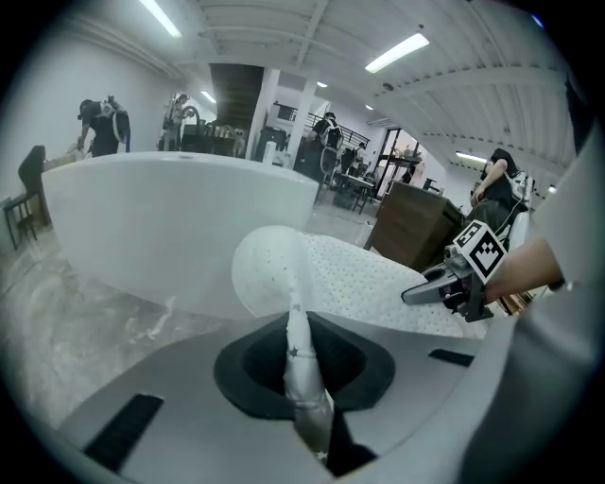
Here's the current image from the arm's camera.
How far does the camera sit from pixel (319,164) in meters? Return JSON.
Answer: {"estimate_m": 2.28}
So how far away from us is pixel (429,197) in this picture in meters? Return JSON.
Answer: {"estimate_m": 0.63}
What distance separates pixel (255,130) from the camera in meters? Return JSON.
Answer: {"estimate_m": 2.48}
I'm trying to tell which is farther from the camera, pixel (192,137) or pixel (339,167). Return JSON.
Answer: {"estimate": "pixel (339,167)"}
